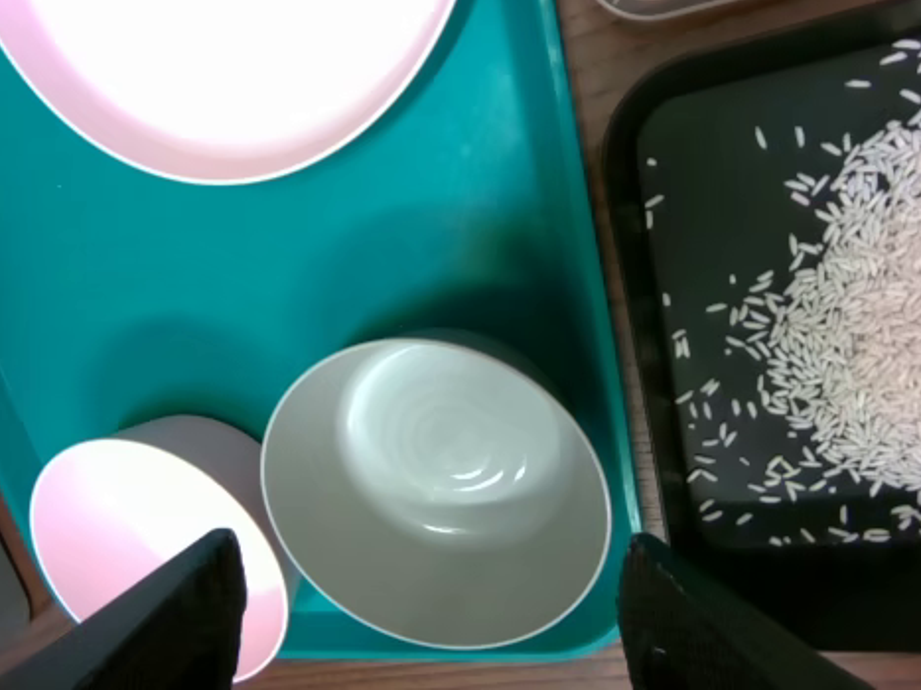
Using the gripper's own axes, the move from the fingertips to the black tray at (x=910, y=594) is 0.172 metres to the right, 0.108 metres down and 0.097 metres forward.
